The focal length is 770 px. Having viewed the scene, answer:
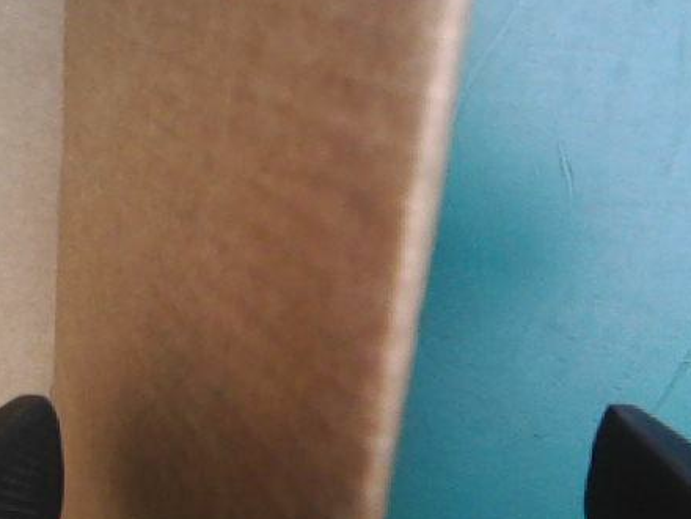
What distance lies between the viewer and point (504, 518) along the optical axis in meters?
0.19

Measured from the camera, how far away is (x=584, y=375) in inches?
6.98

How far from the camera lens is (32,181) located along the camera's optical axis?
0.17 meters

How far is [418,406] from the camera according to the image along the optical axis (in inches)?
7.16

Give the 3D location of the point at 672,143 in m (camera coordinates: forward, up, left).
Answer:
(0.163, 0.024, -0.067)

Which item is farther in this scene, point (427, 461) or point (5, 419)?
point (427, 461)

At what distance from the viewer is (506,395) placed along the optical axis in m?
0.18

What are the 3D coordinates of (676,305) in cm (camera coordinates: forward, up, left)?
(17.2, -1.0, -7.1)

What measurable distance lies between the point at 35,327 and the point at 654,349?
5.60 inches

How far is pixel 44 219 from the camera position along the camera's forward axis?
0.580ft

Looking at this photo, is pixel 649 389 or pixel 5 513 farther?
pixel 649 389

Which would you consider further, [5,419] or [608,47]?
[608,47]

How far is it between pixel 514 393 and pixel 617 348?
25mm

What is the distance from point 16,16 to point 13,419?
0.324ft

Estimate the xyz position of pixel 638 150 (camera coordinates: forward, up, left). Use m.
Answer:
(0.164, 0.023, -0.061)

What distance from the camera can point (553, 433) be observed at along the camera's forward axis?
7.15 inches

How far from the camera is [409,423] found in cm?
18.3

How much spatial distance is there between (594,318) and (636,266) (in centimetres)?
1.4

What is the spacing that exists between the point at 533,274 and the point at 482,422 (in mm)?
37

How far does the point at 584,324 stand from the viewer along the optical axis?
0.17 m

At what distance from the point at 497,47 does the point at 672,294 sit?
2.58 inches
